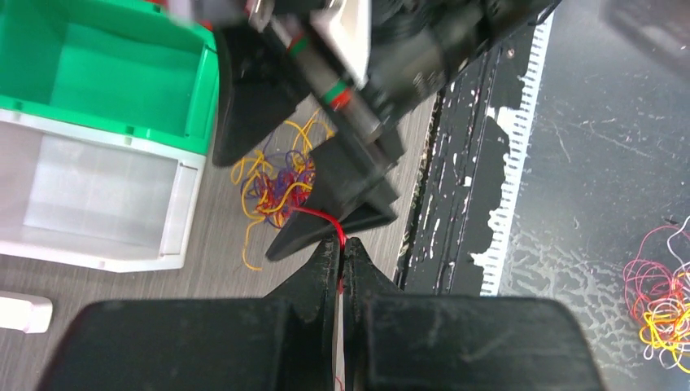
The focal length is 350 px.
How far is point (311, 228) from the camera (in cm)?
16.9
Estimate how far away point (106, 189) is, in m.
0.378
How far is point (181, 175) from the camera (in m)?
0.350
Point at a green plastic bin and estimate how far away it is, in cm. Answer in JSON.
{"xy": [108, 69], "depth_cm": 37.5}
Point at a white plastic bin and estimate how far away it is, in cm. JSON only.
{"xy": [99, 193], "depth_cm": 37.6}
